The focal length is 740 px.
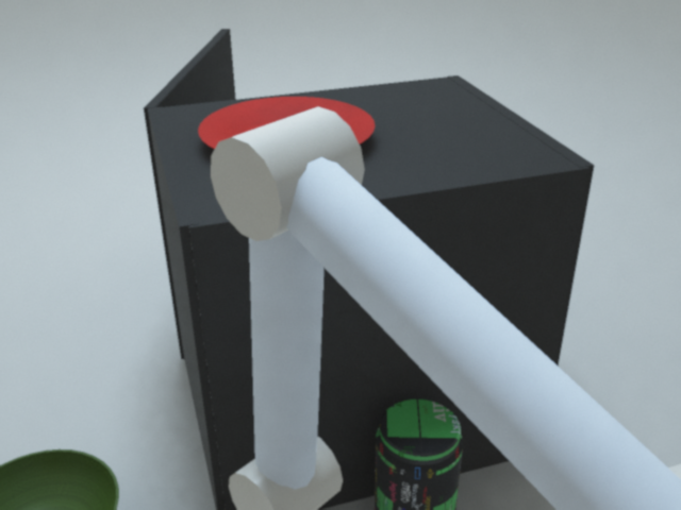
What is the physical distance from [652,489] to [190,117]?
2.089ft

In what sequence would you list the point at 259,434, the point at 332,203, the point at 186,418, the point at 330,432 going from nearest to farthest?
the point at 332,203 → the point at 259,434 → the point at 330,432 → the point at 186,418

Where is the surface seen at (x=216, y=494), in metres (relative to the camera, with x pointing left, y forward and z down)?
(0.128, 0.762, 0.247)

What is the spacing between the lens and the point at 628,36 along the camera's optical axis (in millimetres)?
2547

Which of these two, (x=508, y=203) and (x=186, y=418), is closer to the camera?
(x=508, y=203)

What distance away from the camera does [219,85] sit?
1.125 metres

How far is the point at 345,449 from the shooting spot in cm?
78.2

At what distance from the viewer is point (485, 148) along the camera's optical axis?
2.426ft

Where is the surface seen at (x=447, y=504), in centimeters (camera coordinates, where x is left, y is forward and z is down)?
(-10.7, 73.8, 24.9)

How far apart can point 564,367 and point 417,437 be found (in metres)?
0.389

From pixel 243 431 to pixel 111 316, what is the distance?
1.616ft

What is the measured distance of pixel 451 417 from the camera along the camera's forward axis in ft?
2.422

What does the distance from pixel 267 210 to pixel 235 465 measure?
387 millimetres

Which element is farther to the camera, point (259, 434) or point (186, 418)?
point (186, 418)

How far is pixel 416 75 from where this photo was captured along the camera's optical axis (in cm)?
218.1

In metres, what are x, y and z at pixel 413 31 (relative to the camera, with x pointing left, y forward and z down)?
(-0.260, 2.635, -0.799)

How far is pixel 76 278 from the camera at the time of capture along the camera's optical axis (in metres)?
1.232

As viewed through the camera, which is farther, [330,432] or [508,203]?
[330,432]

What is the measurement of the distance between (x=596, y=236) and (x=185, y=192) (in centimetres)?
91.2

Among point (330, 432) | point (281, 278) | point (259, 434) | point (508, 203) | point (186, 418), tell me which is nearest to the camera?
point (281, 278)

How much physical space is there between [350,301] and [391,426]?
0.138m

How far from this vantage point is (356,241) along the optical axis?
1.363 ft

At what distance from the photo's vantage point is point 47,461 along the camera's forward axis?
824mm
